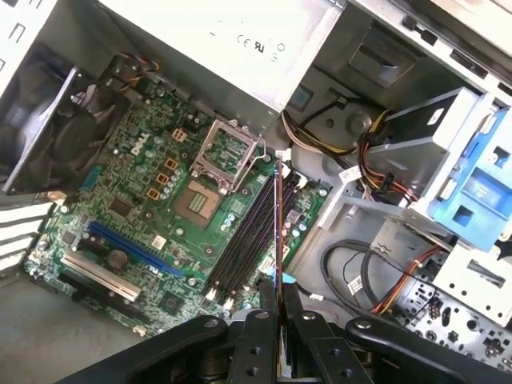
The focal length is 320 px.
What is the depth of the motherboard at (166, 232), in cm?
34.7
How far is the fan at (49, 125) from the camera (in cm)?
19.9
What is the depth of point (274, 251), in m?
0.346
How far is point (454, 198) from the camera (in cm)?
19.6
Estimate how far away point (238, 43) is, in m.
0.195
